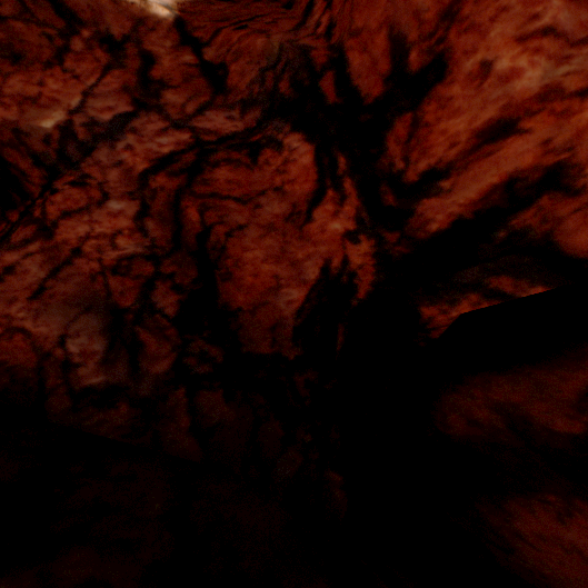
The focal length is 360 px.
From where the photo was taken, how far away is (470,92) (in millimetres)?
3609

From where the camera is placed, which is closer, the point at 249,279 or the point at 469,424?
the point at 249,279

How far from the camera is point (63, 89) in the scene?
15.2 feet

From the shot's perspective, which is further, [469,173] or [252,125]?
[252,125]

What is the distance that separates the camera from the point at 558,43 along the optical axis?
10.8ft

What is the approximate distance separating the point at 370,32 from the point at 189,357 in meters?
4.56

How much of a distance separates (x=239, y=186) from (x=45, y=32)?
3.28 metres

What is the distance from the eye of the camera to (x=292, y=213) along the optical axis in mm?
4847

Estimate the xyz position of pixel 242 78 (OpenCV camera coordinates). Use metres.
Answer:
(-0.74, -3.05, 5.01)

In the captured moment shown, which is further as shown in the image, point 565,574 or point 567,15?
point 565,574

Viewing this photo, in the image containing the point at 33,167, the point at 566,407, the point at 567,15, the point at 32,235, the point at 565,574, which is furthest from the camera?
the point at 565,574

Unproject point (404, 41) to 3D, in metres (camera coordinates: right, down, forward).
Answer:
(1.18, -2.73, 3.92)

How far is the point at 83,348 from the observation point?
14.4ft

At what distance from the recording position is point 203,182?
482 centimetres

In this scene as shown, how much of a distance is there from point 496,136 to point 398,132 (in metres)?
1.07

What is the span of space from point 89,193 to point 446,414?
6554 mm

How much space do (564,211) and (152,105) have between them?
5.19 m

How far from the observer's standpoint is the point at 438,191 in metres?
4.14

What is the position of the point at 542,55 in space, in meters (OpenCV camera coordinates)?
(2.19, -2.11, 3.27)

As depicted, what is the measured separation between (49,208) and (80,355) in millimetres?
1968

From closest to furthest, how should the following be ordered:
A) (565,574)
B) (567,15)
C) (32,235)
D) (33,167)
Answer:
1. (567,15)
2. (32,235)
3. (33,167)
4. (565,574)

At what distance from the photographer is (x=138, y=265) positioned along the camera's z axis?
465cm

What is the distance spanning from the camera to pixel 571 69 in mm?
3258
